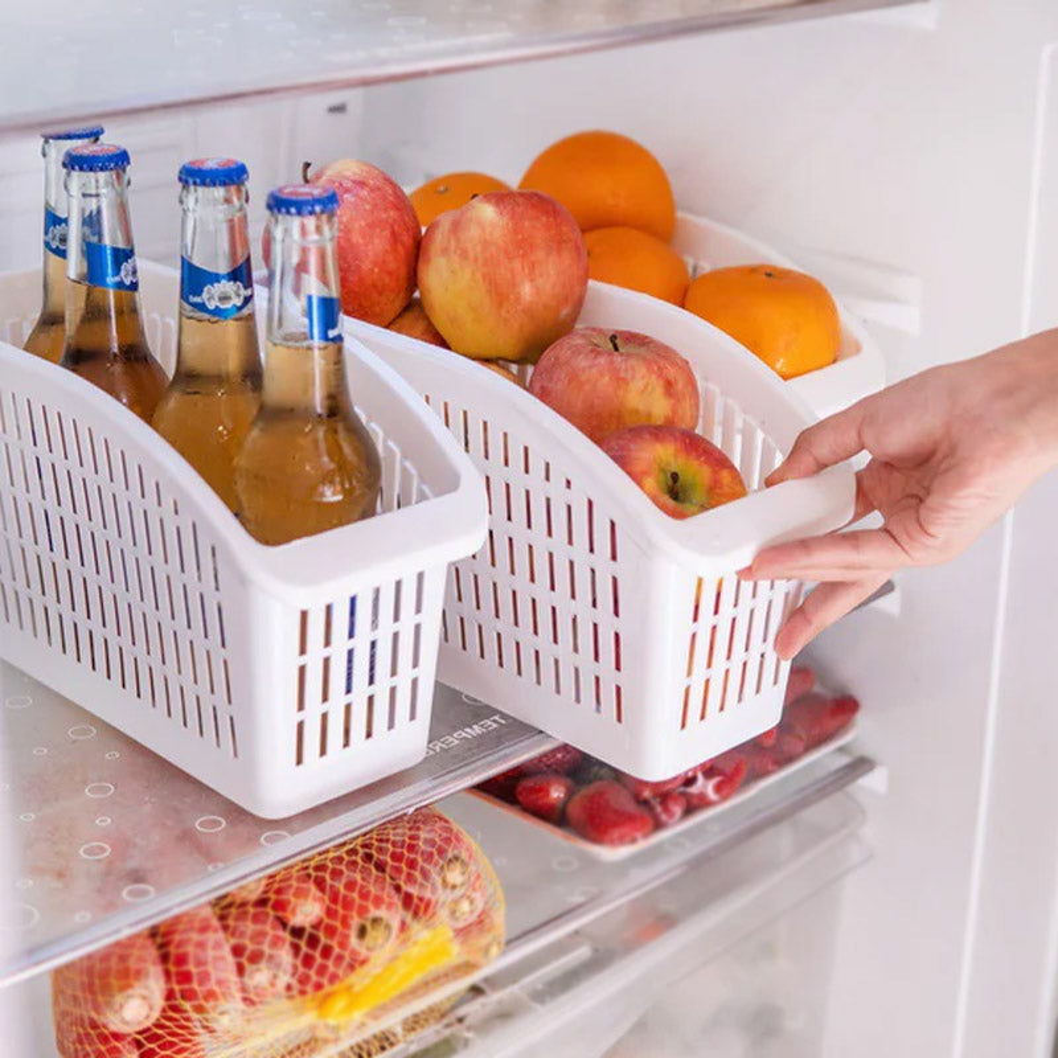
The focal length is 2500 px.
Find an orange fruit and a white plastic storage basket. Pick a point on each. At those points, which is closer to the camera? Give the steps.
Orange fruit: pixel (771, 315), depth ≈ 120.7 cm
White plastic storage basket: pixel (616, 561), depth ≈ 103.5 cm
Compare the depths: 103.5 < 120.7
Closer to the camera: white plastic storage basket
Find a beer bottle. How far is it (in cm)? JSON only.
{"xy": [304, 388], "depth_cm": 101.1}
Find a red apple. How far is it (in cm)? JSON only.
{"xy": [504, 274], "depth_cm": 112.5}
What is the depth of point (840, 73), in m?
1.302
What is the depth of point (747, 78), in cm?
134.1
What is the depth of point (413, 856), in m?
1.133
